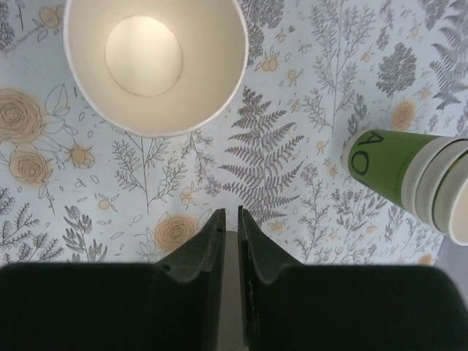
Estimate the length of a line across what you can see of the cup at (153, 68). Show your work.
Actual size ≈ 8.4 cm
Opposite edges: (71, 68), (244, 68)
Size in the image = 244 - 71 = 173 px
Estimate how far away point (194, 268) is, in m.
0.077
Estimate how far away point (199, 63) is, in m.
0.212
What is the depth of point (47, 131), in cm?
22.7
